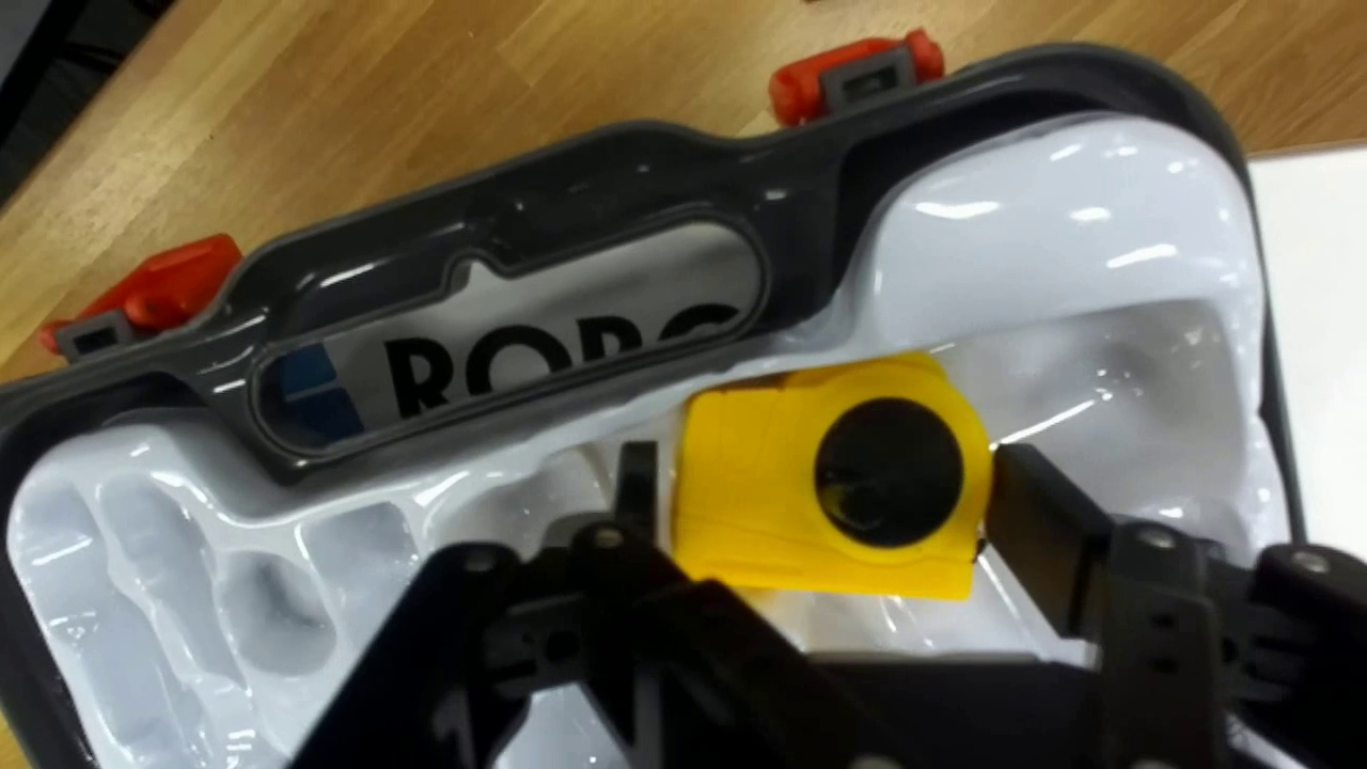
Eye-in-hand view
Measured side to side, is the black disc larger than 2 inches?
Answer:
Nope
Width across the yellow toy tape measure, please.
Answer:
Roughly 2.5 inches
Tell me the distance from the viewpoint to the black disc.
Answer:
Roughly 6.3 inches
